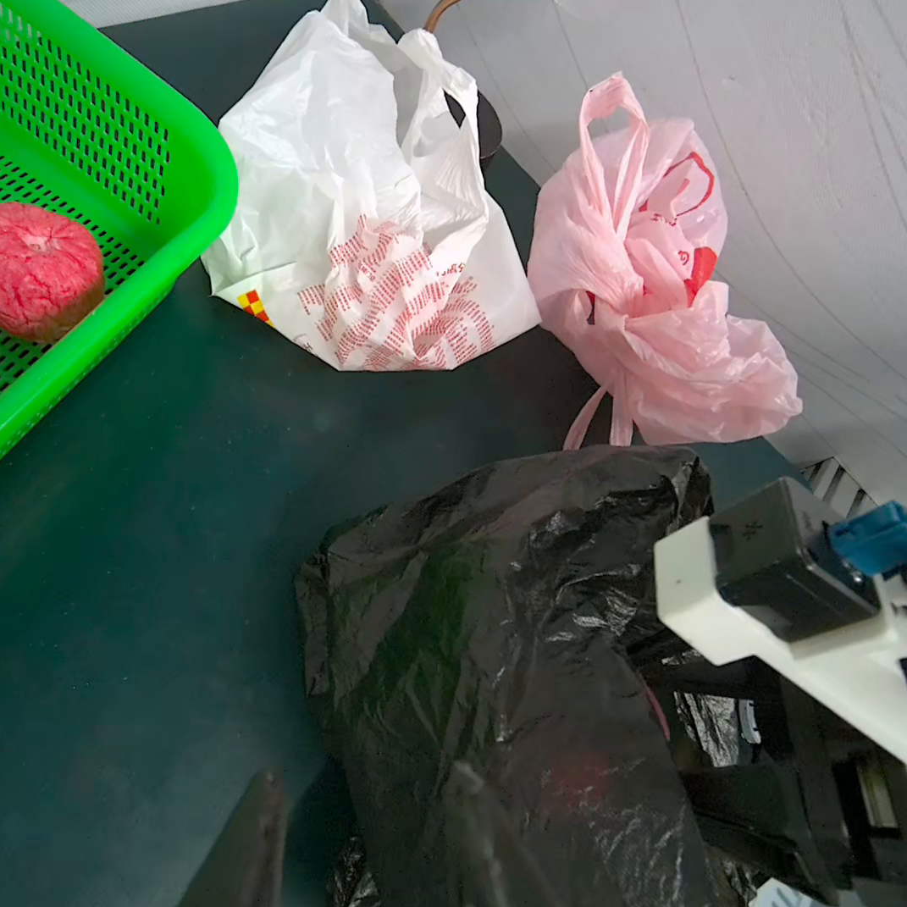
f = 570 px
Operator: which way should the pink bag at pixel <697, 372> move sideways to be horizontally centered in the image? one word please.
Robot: left
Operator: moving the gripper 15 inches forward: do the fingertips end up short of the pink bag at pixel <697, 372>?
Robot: no
